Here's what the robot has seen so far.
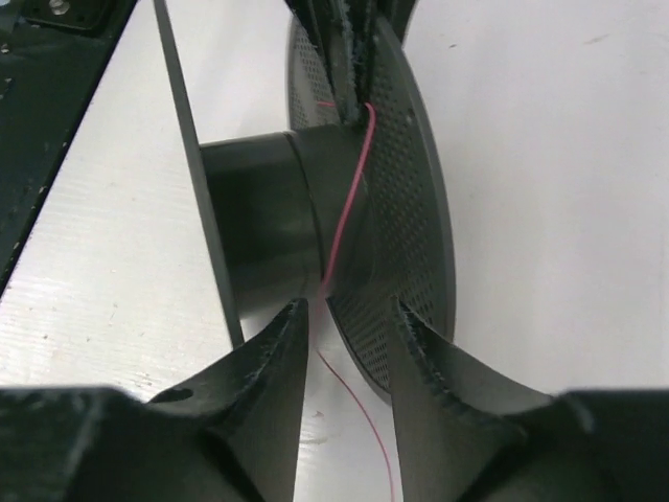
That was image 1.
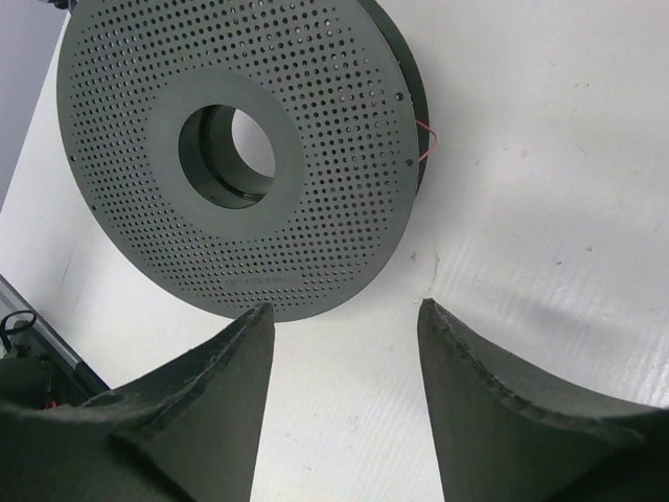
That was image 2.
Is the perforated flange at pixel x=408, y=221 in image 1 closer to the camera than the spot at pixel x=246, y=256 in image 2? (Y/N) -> Y
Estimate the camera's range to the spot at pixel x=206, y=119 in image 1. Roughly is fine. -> 14 inches
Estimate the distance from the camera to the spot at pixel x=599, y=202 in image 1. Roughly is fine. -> 13 inches
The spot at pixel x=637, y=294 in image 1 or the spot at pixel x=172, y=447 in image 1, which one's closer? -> the spot at pixel x=172, y=447 in image 1
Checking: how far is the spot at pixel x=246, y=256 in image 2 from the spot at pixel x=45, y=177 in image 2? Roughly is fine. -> 18 inches
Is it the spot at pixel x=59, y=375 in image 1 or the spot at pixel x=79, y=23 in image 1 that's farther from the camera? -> the spot at pixel x=79, y=23 in image 1
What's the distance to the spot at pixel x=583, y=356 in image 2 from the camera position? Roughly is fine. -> 9 inches
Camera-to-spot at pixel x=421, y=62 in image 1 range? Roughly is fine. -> 14 inches
